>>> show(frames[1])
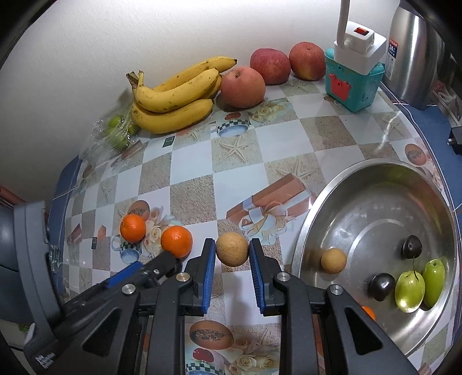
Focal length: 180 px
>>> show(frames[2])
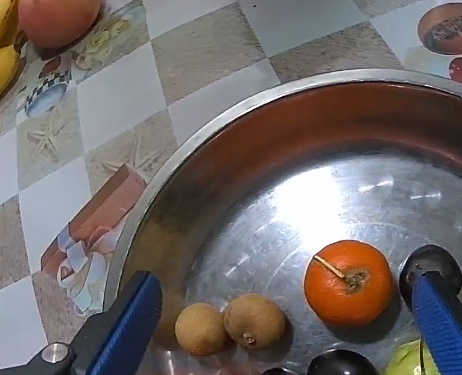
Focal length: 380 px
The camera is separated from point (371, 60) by 8in.
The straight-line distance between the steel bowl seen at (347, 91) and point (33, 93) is 10in.
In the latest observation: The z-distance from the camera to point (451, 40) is 7in.
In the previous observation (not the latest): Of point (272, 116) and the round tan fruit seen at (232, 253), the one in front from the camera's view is the round tan fruit seen at (232, 253).
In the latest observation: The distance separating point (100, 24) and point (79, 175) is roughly 5in.
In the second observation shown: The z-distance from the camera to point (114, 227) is 8in.
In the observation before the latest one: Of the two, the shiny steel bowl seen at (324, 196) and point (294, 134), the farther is point (294, 134).
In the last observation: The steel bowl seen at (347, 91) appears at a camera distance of 6in.
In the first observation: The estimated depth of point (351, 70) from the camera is 6in.
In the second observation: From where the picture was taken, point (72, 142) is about 10in away.
